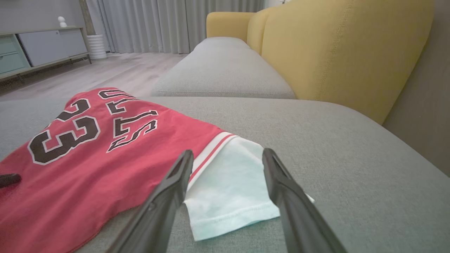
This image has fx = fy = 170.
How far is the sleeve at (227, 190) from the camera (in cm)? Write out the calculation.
True span: about 8.7 cm
Opposite edges: (216, 150), (238, 229)
Apparent span = sqrt((238 - 216)^2 + (229 - 150)^2) = 82 px
Depth = focal length * true span / apparent span = 170 * 8.7 / 82 = 18.0 cm
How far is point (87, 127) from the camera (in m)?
0.22
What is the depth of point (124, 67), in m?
2.33
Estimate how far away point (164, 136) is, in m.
0.22
